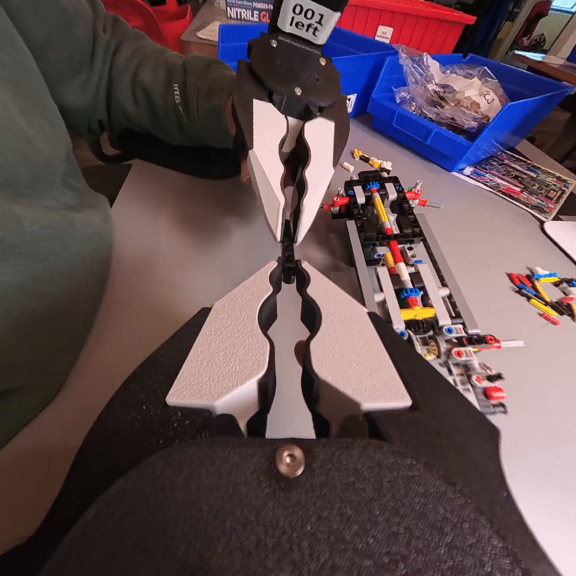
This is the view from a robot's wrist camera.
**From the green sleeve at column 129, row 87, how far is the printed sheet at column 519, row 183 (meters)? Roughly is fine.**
Approximately 0.59 m.

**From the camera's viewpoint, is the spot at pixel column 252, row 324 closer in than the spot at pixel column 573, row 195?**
Yes.

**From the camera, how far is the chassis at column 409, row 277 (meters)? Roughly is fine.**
Approximately 0.19 m.

